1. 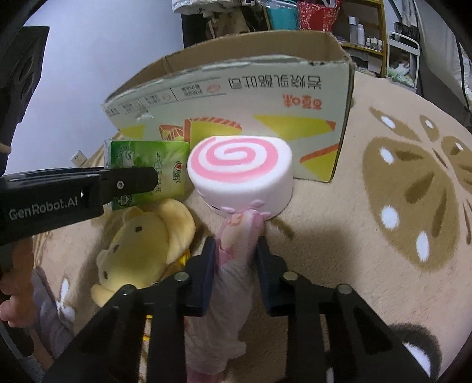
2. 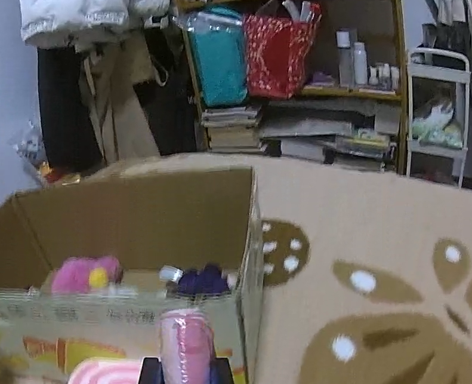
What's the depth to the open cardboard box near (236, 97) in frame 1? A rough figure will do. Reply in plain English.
Somewhere near 109 mm.
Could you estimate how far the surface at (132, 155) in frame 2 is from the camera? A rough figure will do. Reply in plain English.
The camera is 1300 mm from the surface at (132, 155) in frame 2.
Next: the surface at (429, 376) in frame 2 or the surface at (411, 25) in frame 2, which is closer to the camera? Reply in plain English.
It looks like the surface at (429, 376) in frame 2 is nearer.
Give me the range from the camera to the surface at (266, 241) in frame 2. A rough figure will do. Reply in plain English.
The camera is 396 mm from the surface at (266, 241) in frame 2.
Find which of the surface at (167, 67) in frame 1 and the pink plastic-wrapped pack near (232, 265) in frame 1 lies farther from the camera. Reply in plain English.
The surface at (167, 67) in frame 1, by depth.
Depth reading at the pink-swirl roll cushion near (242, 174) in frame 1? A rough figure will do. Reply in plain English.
Somewhere near 116 mm.
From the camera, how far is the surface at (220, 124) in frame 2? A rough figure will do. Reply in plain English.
Approximately 1254 mm.
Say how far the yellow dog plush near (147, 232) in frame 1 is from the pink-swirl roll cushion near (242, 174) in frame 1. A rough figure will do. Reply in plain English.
Close to 82 mm.
